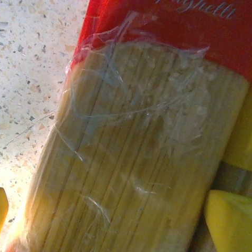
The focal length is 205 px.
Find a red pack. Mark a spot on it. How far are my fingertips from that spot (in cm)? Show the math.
Where the fingertips would meet: pixel (104, 200), depth ≈ 9.3 cm
Red pack: pixel (144, 131), depth ≈ 8.2 cm
Ahead = object depth - fingertip depth = 8.2 - 9.3 = -1.1 cm
Right of the fingertips ≈ 1.6 cm
Down from the fingertips ≈ -3.2 cm
Total distance = sqrt(ahead^2 + right^2 + down^2) = sqrt((-1.1)^2 + 1.6^2 + (-3.2)^2) = 3.7 cm
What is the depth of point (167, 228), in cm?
8.6
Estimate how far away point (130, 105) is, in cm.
8.1
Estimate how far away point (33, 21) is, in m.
0.112
